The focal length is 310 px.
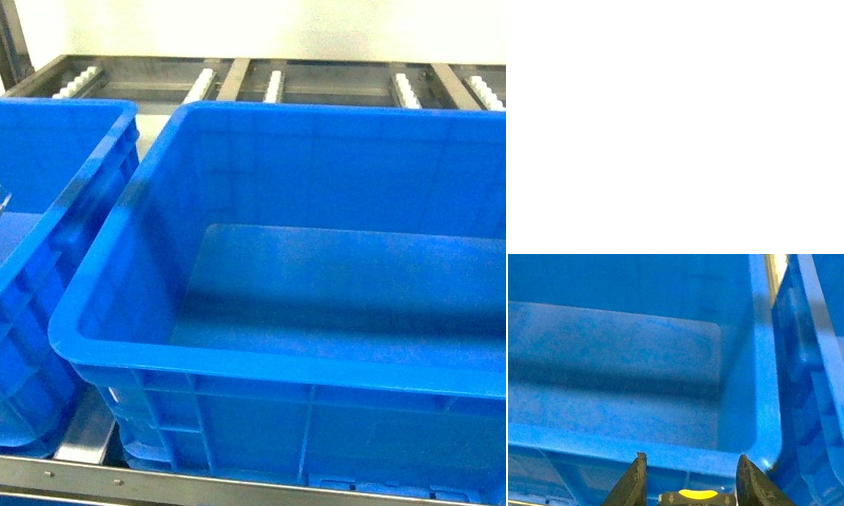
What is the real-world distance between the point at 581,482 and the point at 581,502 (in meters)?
0.06

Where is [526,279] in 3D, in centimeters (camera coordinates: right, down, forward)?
(-23.1, -15.5, 47.0)

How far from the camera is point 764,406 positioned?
0.20m

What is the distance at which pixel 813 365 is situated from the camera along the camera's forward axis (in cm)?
24.7

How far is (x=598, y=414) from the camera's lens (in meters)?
0.39

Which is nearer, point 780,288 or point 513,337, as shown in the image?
point 780,288

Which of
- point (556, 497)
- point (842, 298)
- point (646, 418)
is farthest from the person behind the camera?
point (842, 298)

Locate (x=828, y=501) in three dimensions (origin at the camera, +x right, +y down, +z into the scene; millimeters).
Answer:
(107, 86, 215)

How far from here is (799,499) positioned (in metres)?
0.26

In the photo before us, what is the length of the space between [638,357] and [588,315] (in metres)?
0.12

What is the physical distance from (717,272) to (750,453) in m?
0.31

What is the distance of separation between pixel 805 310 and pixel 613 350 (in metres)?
0.27

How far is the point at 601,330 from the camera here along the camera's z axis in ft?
1.57

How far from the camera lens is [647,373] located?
0.43 m

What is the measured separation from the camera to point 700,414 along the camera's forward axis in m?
0.39

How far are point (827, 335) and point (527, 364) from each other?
380mm

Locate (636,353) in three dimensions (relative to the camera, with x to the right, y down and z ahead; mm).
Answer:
(-59, -39, 455)

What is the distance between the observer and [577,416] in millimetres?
383

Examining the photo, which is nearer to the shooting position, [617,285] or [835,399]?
[835,399]

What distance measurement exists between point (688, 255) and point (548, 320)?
0.791 ft

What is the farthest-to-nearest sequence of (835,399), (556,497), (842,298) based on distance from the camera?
1. (842,298)
2. (556,497)
3. (835,399)

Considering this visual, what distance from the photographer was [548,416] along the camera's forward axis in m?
0.38

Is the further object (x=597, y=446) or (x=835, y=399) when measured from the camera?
(x=835, y=399)
